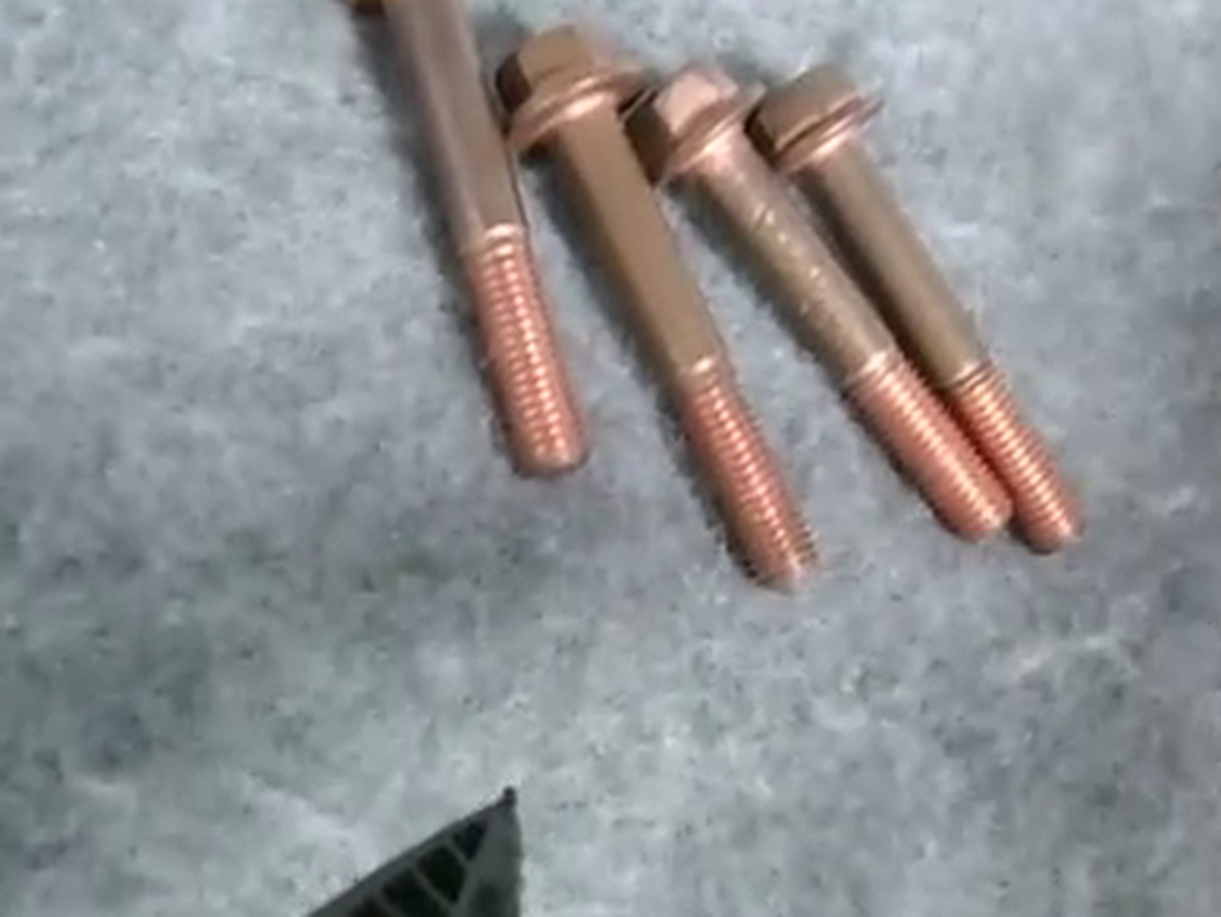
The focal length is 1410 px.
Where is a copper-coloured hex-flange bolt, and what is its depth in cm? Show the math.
Pixel: (808, 127)
Edges: (790, 81), (1082, 517)
Size in the image = √((1082 − 790)² + (517 − 81)²) = 525 px
Real size ≈ 7.4 cm
Distance = focal length × real size / size in the image = 1410 × 7.4 / 525 = 19.9 cm
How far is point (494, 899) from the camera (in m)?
0.119
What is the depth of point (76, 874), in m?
0.147
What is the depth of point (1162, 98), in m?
0.244
